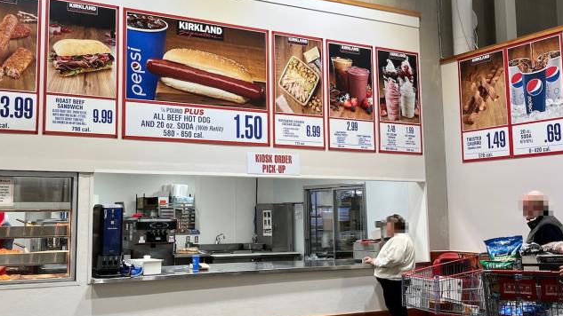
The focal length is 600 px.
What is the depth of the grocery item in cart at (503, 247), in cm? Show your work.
Opposite edges: (485, 248), (522, 244)
Real span: about 32.8 cm
Apparent span = sqrt((522 - 485)^2 + (248 - 244)^2) = 37 px
Distance from the camera = focal length * real span / apparent span = 600 * 32.8 / 37 = 531.9 cm
